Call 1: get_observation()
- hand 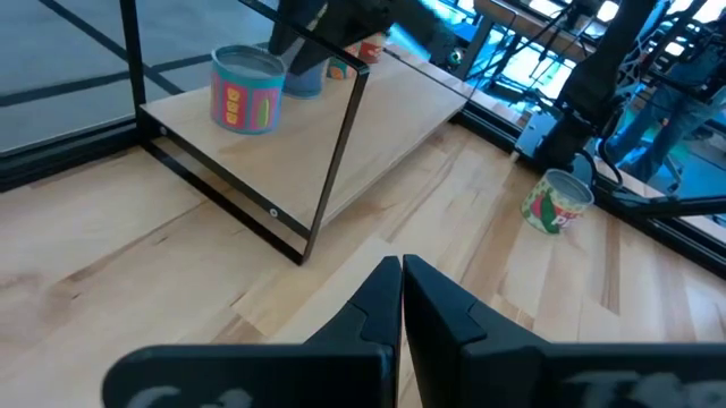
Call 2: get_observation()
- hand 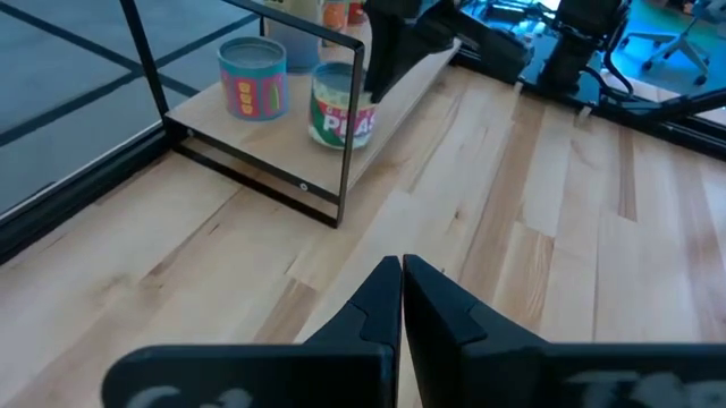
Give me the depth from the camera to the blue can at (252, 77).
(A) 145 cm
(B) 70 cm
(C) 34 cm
(C) 34 cm
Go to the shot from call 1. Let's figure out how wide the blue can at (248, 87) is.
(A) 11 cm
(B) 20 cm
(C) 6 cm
(C) 6 cm
